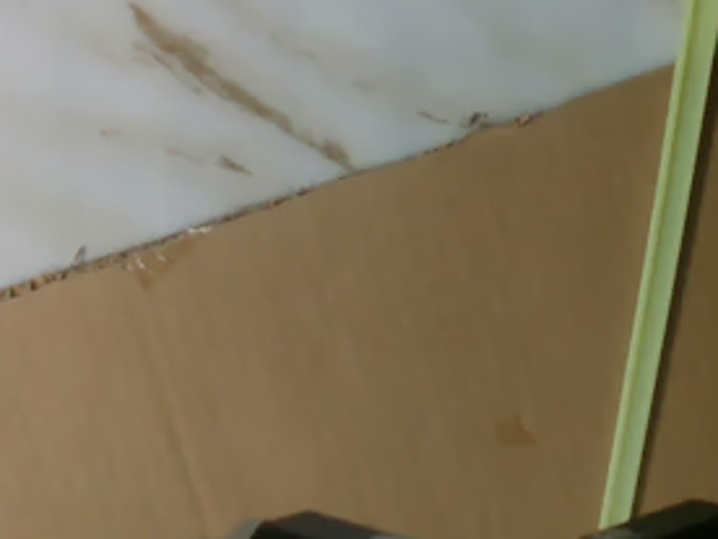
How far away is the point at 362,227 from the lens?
42.2 centimetres

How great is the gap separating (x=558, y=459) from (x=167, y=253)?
156mm

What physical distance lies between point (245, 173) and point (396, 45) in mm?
71

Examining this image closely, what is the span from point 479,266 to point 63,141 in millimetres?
154

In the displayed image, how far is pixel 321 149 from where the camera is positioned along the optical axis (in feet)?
1.40

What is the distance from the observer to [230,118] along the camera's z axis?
1.405ft

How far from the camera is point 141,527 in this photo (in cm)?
43.6

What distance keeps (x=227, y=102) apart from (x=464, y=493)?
163 mm

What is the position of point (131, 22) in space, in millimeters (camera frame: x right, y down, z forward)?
(-80, -88, 430)

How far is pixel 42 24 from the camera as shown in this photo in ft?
1.42

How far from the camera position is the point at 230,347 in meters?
0.43

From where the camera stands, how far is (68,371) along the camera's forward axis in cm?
43.6

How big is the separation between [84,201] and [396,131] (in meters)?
0.11

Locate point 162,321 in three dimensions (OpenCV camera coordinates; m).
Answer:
(-0.068, 0.018, 0.431)

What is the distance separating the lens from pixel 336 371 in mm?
425

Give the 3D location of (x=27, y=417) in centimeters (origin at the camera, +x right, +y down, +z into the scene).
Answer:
(-11.5, 5.1, 43.8)

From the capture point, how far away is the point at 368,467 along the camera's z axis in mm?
425

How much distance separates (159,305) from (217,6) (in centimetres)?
10.8
